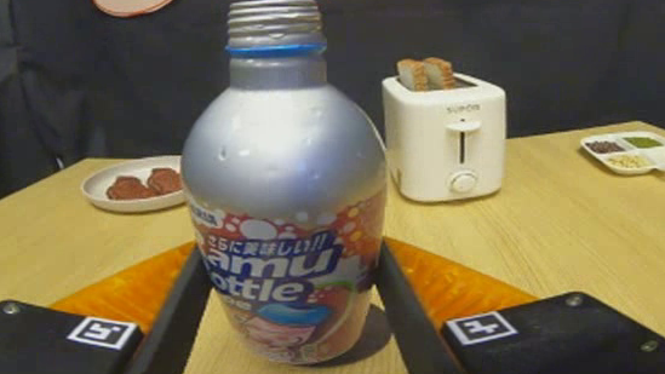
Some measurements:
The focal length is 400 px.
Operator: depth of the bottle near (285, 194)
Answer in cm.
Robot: That's 10.2 cm.
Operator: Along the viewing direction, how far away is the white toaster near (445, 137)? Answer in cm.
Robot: Estimated at 43.8 cm.
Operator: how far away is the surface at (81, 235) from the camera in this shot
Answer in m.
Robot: 0.445 m or so.
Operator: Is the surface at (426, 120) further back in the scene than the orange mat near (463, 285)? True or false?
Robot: true
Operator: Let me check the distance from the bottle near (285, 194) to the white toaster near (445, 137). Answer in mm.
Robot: Roughly 370 mm.
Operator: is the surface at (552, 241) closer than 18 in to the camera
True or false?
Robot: true
